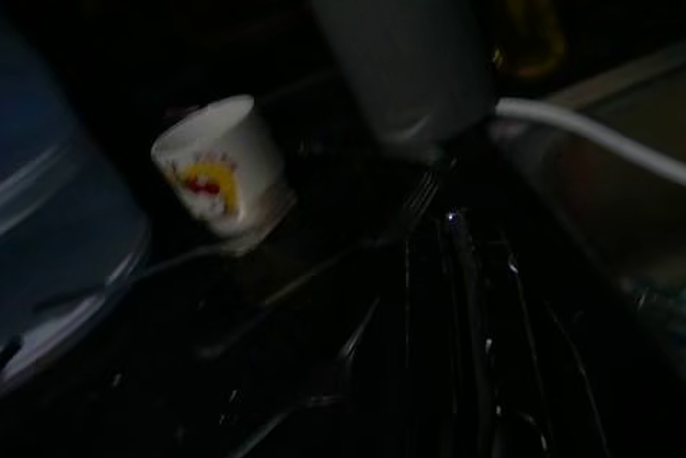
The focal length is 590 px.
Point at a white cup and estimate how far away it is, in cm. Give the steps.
Pixel: (220, 160)
Edges: (185, 204), (273, 144)
Size in the image = sqrt((273 - 185)**2 + (204 - 144)**2) = 107 px
Actual size ~ 8.0 cm
Depth = focal length * actual size / size in the image = 590 * 8.0 / 107 = 44.1 cm
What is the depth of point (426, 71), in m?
0.429
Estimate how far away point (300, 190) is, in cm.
47.4
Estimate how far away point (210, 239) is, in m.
0.459
